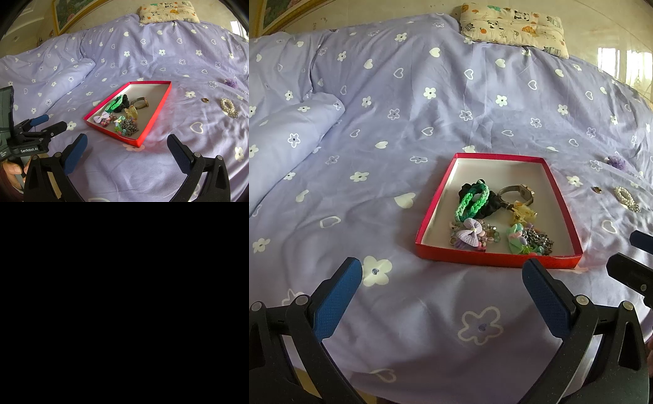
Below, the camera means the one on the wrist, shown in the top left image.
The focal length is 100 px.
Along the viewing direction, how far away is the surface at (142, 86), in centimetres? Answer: 41.9 cm
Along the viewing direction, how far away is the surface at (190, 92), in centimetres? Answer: 28.5 cm
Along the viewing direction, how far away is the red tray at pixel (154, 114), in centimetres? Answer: 21.4 cm
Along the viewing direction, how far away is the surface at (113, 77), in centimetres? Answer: 58.8 cm
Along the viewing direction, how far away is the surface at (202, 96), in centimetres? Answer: 24.8 cm
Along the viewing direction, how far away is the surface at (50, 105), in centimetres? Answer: 48.8 cm
